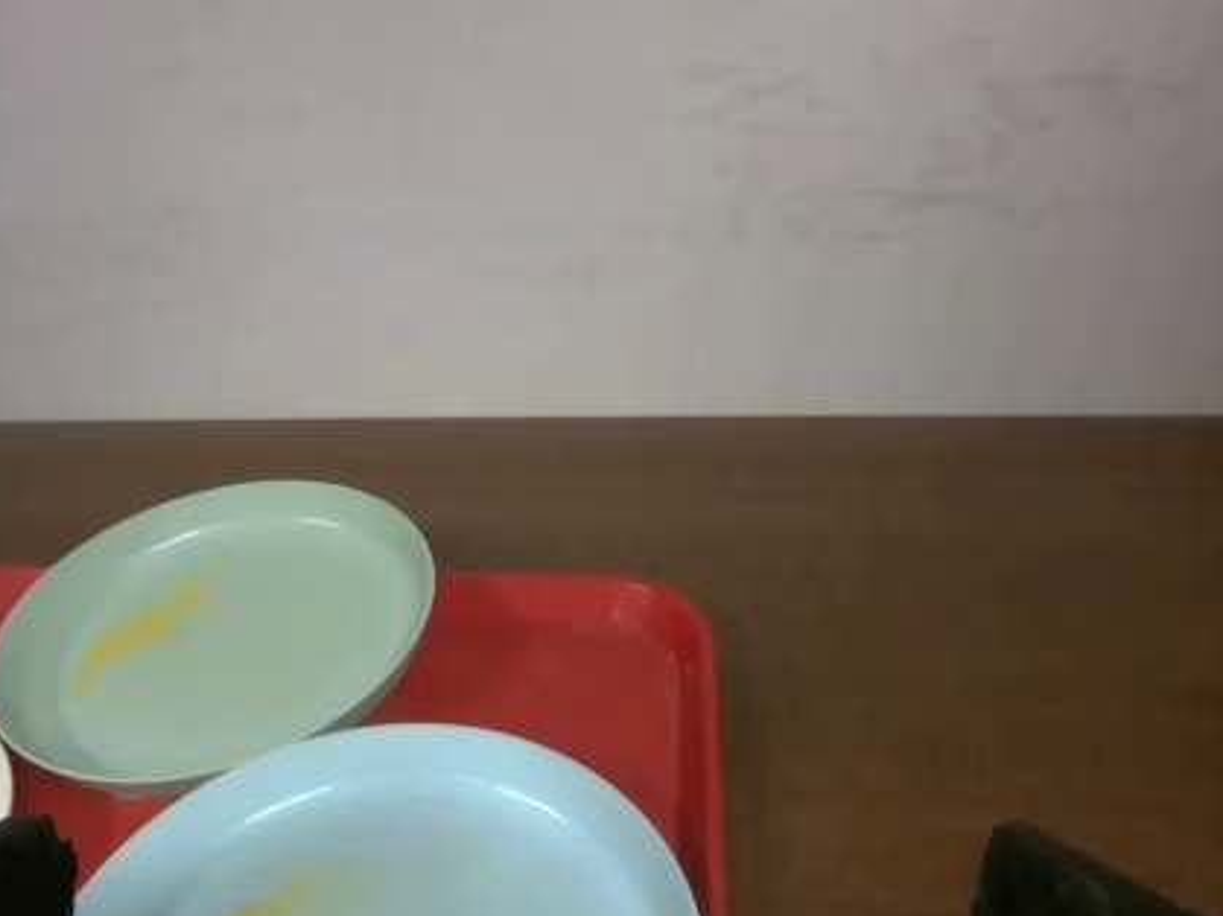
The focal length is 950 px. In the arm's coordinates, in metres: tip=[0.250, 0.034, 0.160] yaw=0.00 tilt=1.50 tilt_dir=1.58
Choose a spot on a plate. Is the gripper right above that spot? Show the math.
Plate: pixel (404, 888)
Spot straight below the gripper: below the image
Offset right in the image ≈ -0.050 m
Offset up in the image ≈ 0.136 m
Image right, in the arm's axes = (cos(yaw), sin(yaw)) = (cos(0.00), sin(0.00)) = (1.000, 0.000)
Image up, in the arm's axes = (-sin(yaw), cos(yaw)) = (0.000, 1.000)
Move = offset right × image right + offset up × image up = -0.050 × (1.000, 0.000) + 0.136 × (0.000, 1.000) = (-0.050, 0.136) m
Goal = tip + move = (0.250, 0.034) + (-0.050, 0.136) = (0.200, 0.170) m
Distance to move = √((-0.050)² + 0.136²) = 0.145 m
Lined up (within 0.02 m)? 0.145 ≥ 0.02, so no
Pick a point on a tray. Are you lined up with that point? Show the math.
Tray: pixel (567, 654)
Spot straight below the gripper: below the image
Offset right in the image ≈ 0.006 m
Offset up in the image ≈ 0.258 m
Image right, in the arm's axes = (cos(yaw), sin(yaw)) = (cos(0.00), sin(0.00)) = (1.000, 0.000)
Image up, in the arm's axes = (-sin(yaw), cos(yaw)) = (0.000, 1.000)
Move = offset right × image right + offset up × image up = 0.006 × (1.000, 0.000) + 0.258 × (0.000, 1.000) = (0.006, 0.258) m
Goal = tip + move = (0.250, 0.034) + (0.006, 0.258) = (0.256, 0.292) m
Distance to move = √(0.006² + 0.258²) = 0.258 m
Lined up (within 0.02 m)? 0.258 ≥ 0.02, so no
